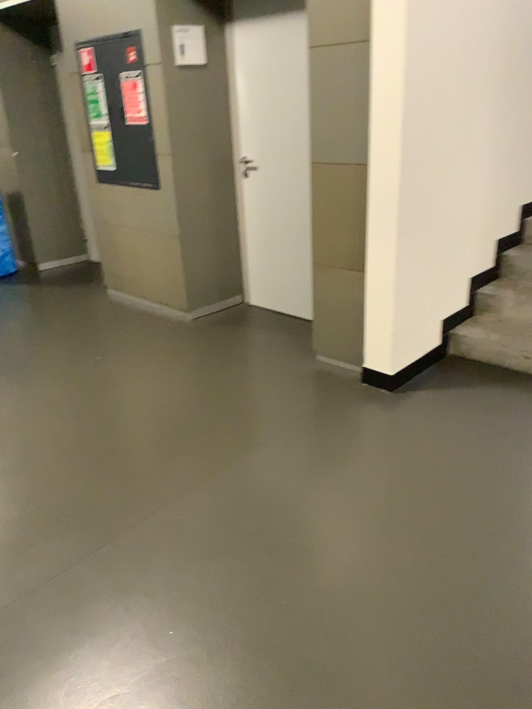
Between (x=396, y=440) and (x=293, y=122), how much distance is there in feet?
6.86

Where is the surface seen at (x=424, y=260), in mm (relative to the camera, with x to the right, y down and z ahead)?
(751, -408, 2768)

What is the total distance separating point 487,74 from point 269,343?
5.99 ft

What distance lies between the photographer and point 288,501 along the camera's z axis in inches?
86.3

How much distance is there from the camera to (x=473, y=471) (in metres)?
2.30

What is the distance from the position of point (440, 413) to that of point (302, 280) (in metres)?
1.51

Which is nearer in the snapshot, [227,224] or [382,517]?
[382,517]

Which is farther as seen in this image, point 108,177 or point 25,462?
point 108,177

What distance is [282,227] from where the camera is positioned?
3895 mm

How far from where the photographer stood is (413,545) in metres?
1.95

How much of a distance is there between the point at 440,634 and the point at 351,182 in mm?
1986

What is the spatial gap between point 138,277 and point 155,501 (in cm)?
249

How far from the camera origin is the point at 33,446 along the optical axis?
8.57ft

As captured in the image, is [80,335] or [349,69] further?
[80,335]

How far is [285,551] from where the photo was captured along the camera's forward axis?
6.43ft

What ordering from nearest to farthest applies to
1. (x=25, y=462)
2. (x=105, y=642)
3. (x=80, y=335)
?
1. (x=105, y=642)
2. (x=25, y=462)
3. (x=80, y=335)

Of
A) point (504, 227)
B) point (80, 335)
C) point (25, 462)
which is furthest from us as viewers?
point (80, 335)

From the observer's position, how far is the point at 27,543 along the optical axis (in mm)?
2057

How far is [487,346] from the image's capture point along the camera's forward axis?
311cm

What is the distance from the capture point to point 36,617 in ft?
5.75

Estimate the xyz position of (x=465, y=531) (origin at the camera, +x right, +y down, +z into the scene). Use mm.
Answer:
(684, 631, 1999)

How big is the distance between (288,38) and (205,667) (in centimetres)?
325

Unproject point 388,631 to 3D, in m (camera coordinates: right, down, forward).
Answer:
(0.35, 0.80, 1.65)
